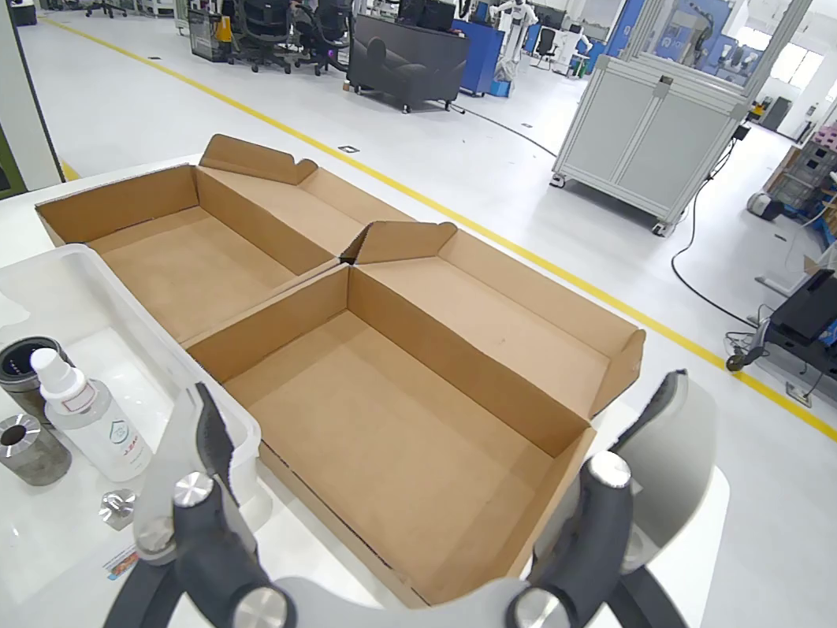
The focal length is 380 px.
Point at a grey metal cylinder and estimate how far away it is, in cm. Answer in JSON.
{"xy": [27, 448], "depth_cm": 26.4}
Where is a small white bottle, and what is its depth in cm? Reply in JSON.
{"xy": [87, 420], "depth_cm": 24.8}
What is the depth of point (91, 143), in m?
1.915
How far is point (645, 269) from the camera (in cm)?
204.6
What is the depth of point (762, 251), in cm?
263.8
